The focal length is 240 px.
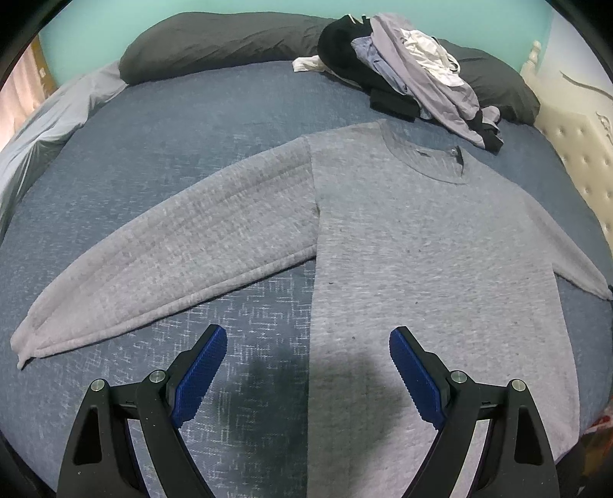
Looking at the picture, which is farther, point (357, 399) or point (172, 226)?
point (172, 226)

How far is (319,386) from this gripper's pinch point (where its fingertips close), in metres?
0.076

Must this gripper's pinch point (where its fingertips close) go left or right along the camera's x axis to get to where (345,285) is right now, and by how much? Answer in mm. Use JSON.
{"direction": "right", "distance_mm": 35}

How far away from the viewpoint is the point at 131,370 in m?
0.158

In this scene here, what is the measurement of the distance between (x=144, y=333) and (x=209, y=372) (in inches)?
5.40

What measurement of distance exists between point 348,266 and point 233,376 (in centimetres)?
14.3

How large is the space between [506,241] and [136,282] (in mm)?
493

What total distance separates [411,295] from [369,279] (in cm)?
4.8

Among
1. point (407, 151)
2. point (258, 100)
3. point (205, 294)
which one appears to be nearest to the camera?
point (205, 294)

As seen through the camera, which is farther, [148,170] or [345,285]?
[148,170]

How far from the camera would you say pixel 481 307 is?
0.218m

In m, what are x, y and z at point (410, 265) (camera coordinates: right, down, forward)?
(0.108, 0.005, 0.229)

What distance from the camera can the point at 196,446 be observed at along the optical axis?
5.51 inches

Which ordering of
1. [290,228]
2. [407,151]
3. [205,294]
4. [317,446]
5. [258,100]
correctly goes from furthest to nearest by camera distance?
1. [258,100]
2. [407,151]
3. [290,228]
4. [205,294]
5. [317,446]

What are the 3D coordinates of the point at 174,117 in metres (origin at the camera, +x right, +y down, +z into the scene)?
(-0.280, -0.301, 0.368)

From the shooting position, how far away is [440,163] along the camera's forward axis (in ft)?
1.119

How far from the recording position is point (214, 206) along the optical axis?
0.233 meters

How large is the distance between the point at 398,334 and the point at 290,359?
11.6 cm

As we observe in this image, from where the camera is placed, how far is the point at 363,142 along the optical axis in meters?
0.311

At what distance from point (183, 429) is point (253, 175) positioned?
272mm

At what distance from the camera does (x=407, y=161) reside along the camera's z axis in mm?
321

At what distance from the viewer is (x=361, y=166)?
0.950ft

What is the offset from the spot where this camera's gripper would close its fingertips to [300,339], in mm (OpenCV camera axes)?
(-5, 37, 72)

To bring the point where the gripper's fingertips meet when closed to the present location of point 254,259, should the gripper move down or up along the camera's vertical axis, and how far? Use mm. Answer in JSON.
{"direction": "up", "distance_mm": 35}

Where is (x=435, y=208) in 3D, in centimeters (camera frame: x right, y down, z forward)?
(17.5, -7.1, 28.0)

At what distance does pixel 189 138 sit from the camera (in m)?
0.326

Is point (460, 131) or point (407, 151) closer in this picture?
point (407, 151)
